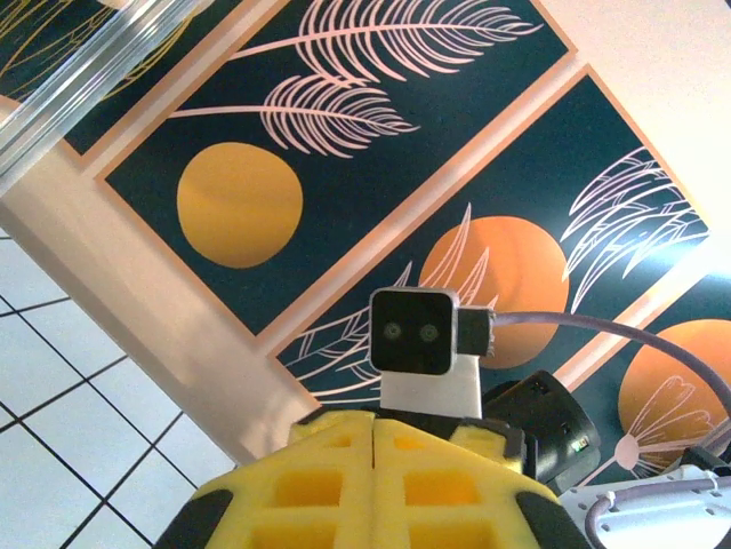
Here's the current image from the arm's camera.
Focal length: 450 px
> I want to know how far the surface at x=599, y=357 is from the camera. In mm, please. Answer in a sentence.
The depth is 692 millimetres.
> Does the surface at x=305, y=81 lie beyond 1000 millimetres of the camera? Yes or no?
no
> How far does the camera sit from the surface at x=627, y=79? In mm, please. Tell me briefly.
Maybe 643 millimetres.
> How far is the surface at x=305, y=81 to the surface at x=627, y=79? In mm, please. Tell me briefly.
Roughly 461 millimetres.
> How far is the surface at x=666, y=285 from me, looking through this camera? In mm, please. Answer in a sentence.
The depth is 682 millimetres.
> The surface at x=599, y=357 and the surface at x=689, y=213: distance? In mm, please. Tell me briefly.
253 millimetres or so.
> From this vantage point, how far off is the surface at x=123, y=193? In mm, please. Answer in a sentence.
I'd say 636 millimetres.
